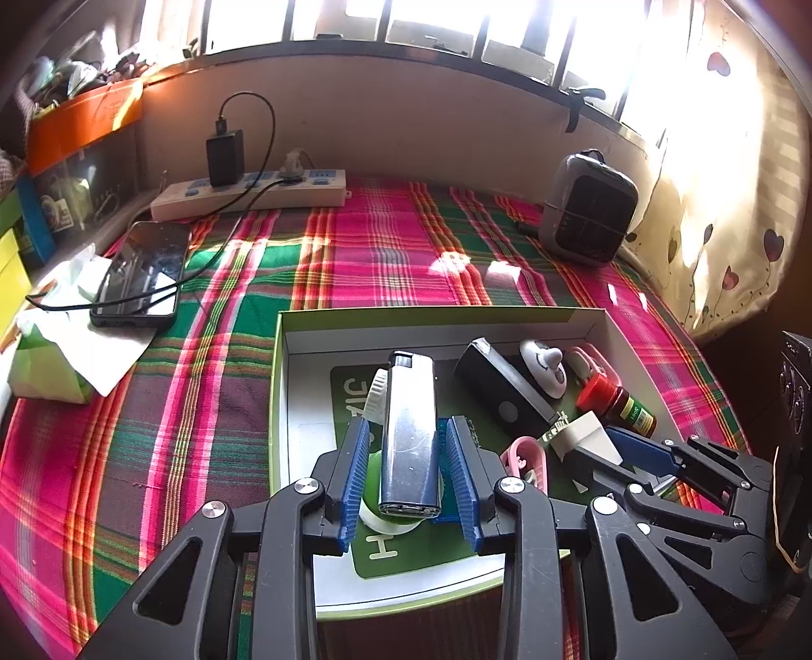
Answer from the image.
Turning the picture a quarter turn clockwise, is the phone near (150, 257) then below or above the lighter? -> Above.
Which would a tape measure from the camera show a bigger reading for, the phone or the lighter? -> The phone.
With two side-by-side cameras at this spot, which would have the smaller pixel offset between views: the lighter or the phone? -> The phone.
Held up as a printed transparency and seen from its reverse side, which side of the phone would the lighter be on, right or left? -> Left.
